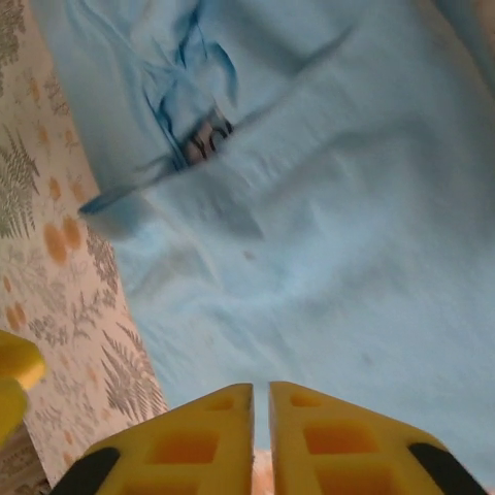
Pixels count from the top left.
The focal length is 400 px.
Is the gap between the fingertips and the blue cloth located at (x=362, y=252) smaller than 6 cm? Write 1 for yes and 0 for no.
0

